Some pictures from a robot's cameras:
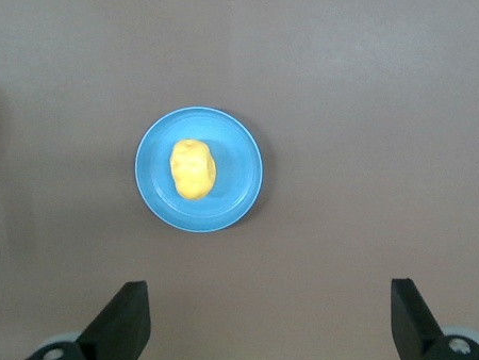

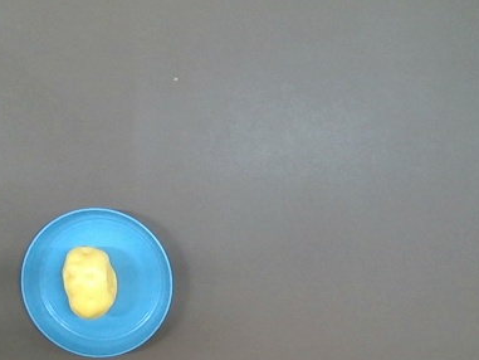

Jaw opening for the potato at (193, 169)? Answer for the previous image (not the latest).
6.7 cm
